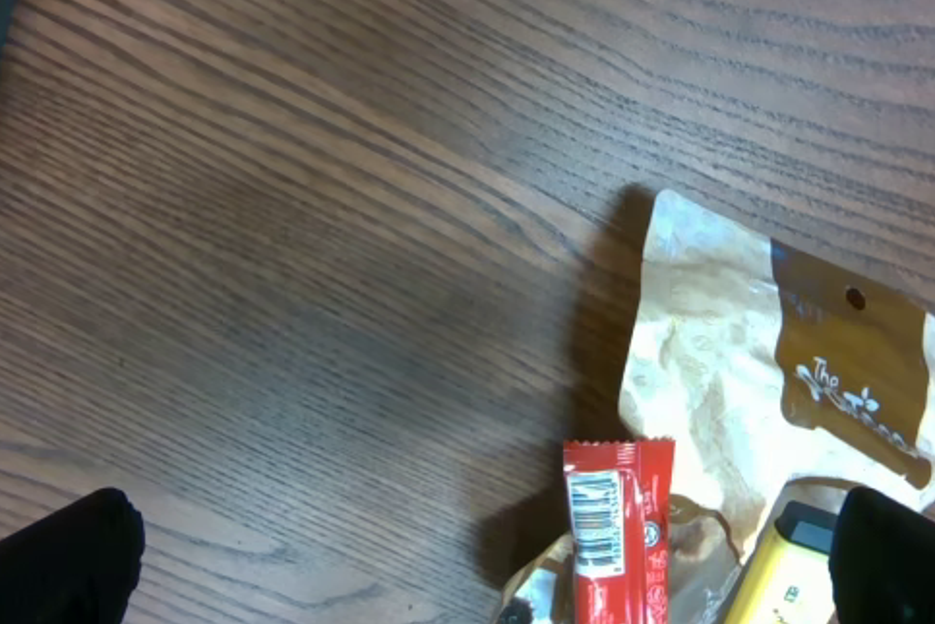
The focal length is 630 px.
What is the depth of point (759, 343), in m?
0.185
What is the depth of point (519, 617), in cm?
20.4
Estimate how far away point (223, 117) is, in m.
0.205
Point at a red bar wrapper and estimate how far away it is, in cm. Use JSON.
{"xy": [618, 473], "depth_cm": 18.9}
